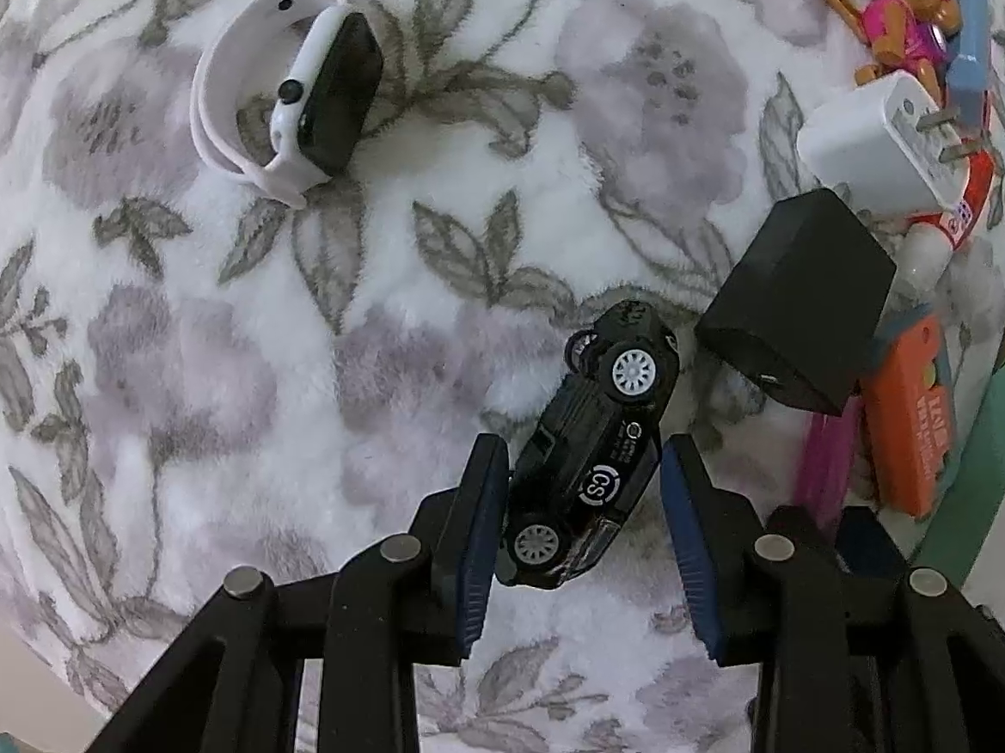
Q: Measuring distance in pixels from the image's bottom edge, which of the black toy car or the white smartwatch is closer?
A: the black toy car
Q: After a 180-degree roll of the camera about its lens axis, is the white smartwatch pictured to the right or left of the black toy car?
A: right
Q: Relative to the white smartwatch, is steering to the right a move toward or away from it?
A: away from
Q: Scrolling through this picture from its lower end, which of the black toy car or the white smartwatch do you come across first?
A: the black toy car
